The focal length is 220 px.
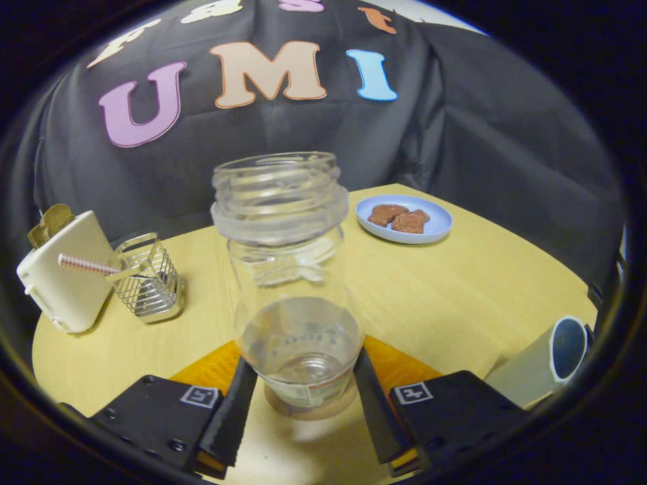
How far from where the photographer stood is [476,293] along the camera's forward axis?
0.829 feet

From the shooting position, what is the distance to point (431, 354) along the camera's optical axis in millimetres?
173

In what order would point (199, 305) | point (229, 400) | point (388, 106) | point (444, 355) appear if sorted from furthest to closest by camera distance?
point (388, 106) > point (199, 305) > point (444, 355) > point (229, 400)

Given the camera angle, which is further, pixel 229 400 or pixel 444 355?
pixel 444 355

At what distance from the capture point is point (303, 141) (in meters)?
0.562

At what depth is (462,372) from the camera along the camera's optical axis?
6.7 centimetres

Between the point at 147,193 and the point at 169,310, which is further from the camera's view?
the point at 147,193

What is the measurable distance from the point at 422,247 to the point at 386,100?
63.7cm

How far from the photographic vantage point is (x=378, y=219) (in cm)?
39.9

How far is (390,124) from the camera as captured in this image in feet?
2.148

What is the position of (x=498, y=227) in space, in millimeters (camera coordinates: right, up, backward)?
(507, 57, -489)

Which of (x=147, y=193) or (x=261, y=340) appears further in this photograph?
(x=147, y=193)

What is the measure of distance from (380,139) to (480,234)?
481 mm

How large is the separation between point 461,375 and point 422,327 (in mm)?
152

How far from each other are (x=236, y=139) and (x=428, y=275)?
21.57 inches

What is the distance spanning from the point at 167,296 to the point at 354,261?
24.6 centimetres

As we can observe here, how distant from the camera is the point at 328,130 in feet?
1.896

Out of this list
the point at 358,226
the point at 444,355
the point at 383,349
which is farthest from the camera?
the point at 358,226

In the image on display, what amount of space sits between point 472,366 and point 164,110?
782mm

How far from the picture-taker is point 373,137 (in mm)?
653

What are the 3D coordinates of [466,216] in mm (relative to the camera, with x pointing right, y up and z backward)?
(398, 86, -521)

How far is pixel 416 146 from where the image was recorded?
757mm

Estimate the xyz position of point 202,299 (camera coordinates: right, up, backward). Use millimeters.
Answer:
(-139, -74, -219)
